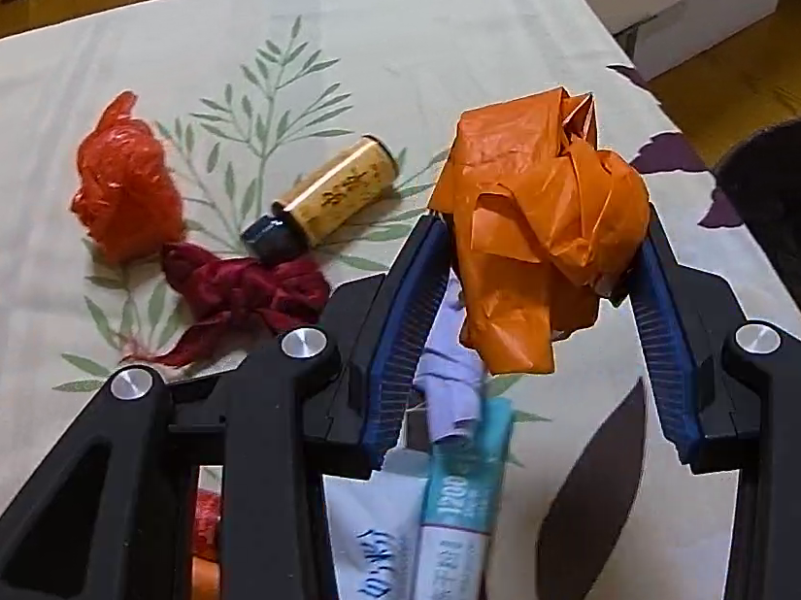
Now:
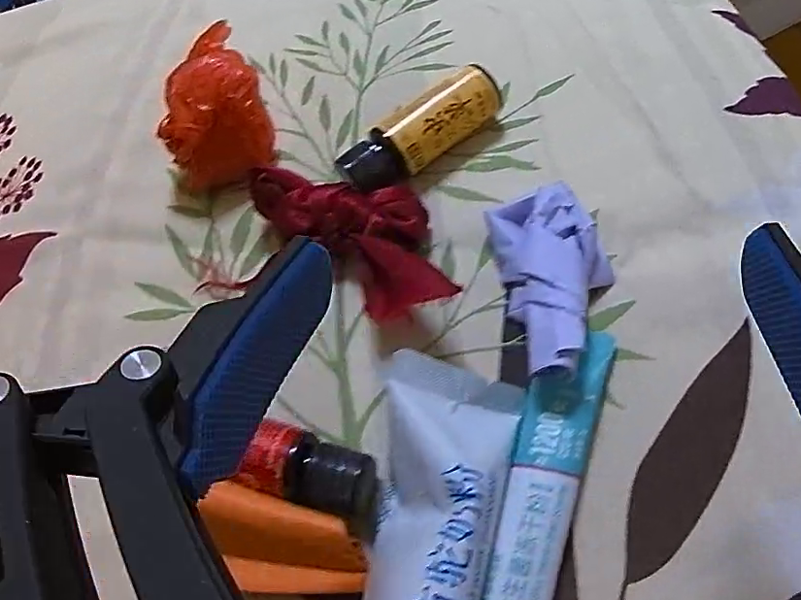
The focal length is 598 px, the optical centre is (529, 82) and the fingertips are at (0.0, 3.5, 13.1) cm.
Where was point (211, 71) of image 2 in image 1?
[118, 147]
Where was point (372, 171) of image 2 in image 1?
[275, 246]
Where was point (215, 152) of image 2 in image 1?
[126, 227]
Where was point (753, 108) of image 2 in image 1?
[647, 166]
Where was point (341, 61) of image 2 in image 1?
[244, 127]
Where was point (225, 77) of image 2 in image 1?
[132, 153]
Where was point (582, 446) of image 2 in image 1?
[486, 505]
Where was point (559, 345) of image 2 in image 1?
[457, 415]
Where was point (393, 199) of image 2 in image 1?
[296, 273]
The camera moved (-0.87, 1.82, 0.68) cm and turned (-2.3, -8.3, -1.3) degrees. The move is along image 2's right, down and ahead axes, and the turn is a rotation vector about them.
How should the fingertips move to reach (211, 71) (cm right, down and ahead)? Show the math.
Same point in image 1: (118, 147)
Lens distortion: too large to triangulate
Depth by eye ~ 20.8 cm
Right of the camera ~ -12.3 cm
Down from the camera ~ -0.4 cm
From the fingertips = (right, down, depth) - fingertips = (-12.3, -0.4, 20.8) - (0.0, 3.5, 13.1) = (-12.3, -3.9, 7.7) cm
Between the fingers? no
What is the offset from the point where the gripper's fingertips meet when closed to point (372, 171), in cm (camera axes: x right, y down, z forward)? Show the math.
Same point in image 1: (275, 246)
Lens distortion: too large to triangulate
Depth by eye ~ 20.6 cm
Right of the camera ~ -5.6 cm
Down from the camera ~ 3.2 cm
From the fingertips = (right, down, depth) - fingertips = (-5.6, 3.2, 20.6) - (0.0, 3.5, 13.1) = (-5.6, -0.3, 7.5) cm
Between the fingers? no
